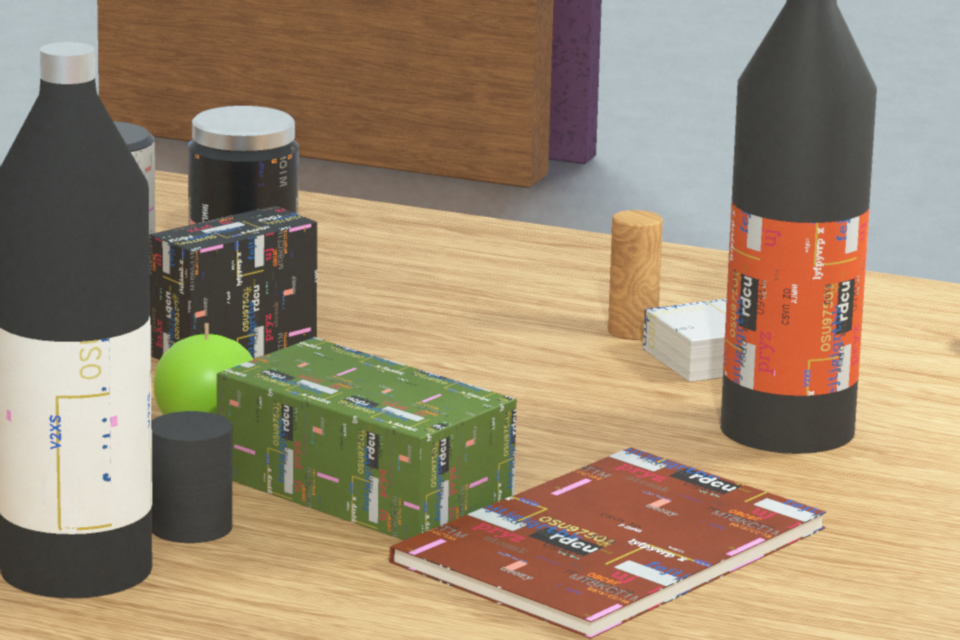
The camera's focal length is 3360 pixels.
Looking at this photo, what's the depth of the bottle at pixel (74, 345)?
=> Around 1.86 m.
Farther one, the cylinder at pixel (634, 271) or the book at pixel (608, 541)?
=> The cylinder.
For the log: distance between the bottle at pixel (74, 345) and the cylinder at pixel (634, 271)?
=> Around 0.58 m.
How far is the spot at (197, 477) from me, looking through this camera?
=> Around 1.98 m.
